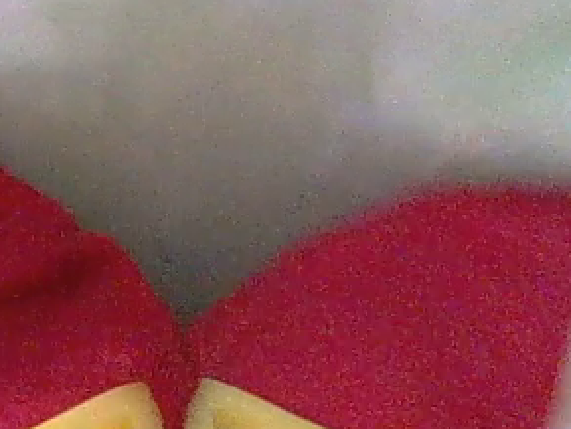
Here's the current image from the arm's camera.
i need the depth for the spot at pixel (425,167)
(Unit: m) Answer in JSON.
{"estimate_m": 0.144}

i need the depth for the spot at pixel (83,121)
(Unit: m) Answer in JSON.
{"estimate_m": 0.137}

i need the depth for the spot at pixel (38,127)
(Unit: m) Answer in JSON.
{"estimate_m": 0.137}

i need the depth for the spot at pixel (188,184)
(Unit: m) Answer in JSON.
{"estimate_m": 0.143}

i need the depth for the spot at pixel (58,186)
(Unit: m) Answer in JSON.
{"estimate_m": 0.142}

